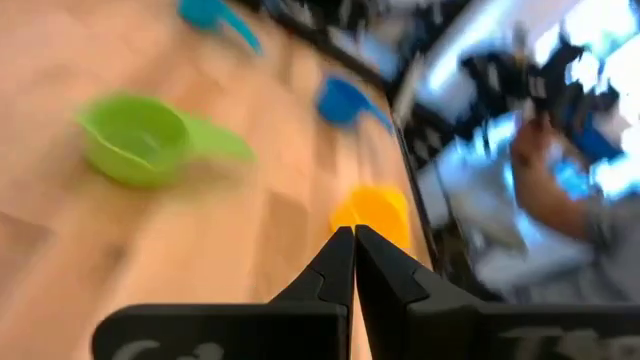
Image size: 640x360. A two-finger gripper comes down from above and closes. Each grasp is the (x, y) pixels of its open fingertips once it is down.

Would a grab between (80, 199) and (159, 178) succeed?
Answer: No

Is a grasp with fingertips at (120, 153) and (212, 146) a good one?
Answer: No

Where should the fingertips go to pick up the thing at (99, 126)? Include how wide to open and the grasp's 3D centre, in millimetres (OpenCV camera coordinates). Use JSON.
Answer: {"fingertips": [[68, 133], [169, 190]], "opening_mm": 81, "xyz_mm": [-155, -16, 247]}

